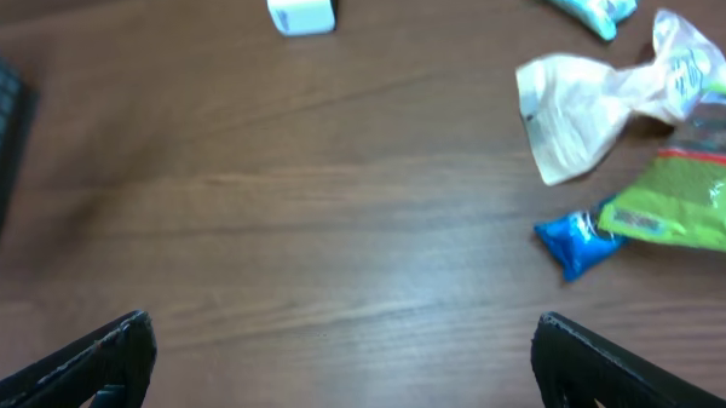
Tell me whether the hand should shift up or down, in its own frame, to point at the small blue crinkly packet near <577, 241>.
Down.
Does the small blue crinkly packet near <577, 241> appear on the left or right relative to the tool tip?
Right.
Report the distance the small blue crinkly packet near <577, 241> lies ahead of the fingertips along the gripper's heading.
235 millimeters.
